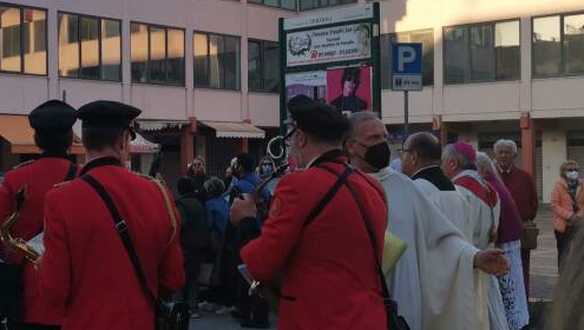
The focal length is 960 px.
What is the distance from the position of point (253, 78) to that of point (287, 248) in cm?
3361

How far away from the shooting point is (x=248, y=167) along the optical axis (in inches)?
512

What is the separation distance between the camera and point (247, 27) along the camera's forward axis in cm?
3714

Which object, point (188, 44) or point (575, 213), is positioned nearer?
point (575, 213)

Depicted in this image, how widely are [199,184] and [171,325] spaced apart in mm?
8994

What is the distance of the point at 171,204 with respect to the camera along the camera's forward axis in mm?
4377

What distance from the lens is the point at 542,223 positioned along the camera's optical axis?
3051 cm

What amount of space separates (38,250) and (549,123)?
31.5 m

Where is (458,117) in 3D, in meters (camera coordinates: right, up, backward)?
(5.94, 1.73, -35.38)

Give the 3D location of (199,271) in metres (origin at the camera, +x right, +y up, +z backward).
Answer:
(-1.16, -1.35, -12.12)

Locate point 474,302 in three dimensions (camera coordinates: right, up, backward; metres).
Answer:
(0.91, -0.69, -4.96)

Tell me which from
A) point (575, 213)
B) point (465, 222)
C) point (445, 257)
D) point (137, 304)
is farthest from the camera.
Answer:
point (575, 213)

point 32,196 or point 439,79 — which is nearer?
point 32,196

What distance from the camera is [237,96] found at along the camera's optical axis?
36.9 metres

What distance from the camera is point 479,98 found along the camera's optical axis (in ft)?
115

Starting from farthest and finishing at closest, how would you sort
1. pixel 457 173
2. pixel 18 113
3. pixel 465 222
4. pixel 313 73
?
pixel 18 113 → pixel 313 73 → pixel 457 173 → pixel 465 222

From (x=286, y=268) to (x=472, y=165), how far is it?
3373 mm

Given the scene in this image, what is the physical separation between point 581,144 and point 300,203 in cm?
3216

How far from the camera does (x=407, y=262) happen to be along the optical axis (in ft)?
16.3

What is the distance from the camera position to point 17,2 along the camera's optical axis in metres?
28.6

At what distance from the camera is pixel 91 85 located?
30.9 metres

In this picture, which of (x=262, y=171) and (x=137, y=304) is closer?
(x=137, y=304)

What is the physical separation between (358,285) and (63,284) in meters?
1.27
